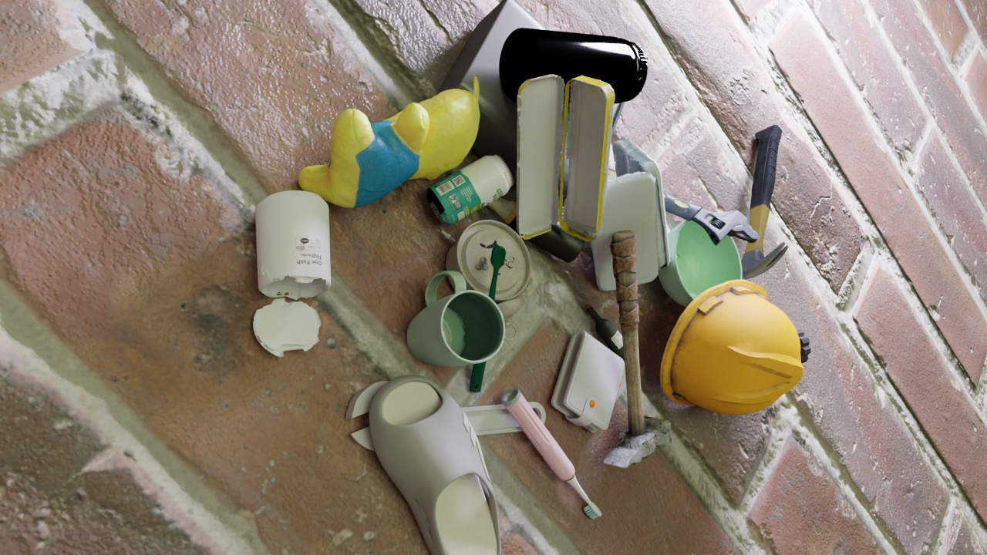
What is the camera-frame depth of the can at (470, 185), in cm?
88.1
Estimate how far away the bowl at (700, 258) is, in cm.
109.4
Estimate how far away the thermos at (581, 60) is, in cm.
89.6
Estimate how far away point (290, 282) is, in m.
0.70
